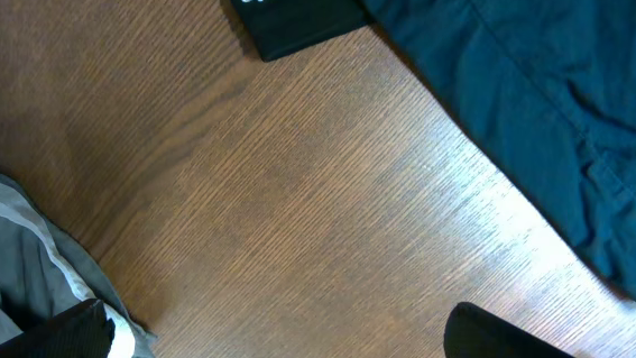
Q: State whether the dark navy garment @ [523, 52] appears left or right of the gripper.
A: Right
Q: how far forward along the tool axis is the dark navy garment relative to the finger tips
I need it in cm.
A: 15.5 centimeters
Q: Report the dark navy garment's offset above or below the gripper's aim line in the gripper's frame. I need it in cm.
A: Up 5.5 centimeters
